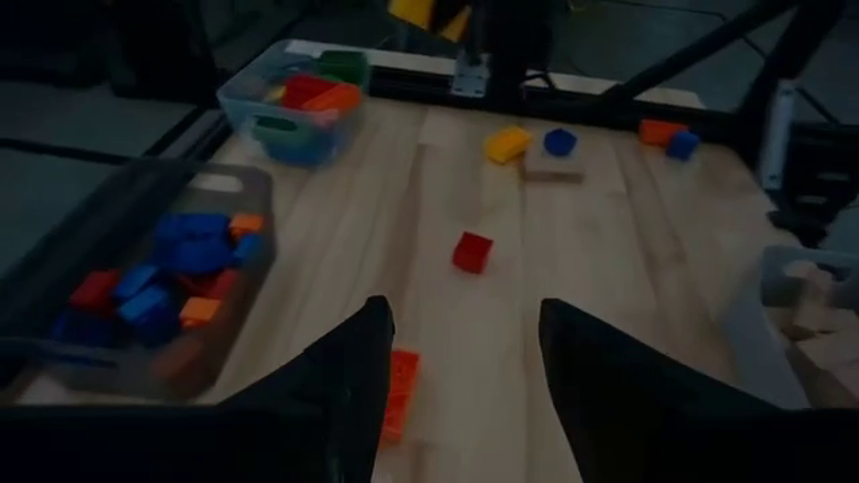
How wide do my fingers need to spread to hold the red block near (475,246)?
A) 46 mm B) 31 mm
B
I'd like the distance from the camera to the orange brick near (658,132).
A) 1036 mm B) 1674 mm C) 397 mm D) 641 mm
D
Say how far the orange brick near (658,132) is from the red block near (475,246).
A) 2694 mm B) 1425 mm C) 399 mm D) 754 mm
C
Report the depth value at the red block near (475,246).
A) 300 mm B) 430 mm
B
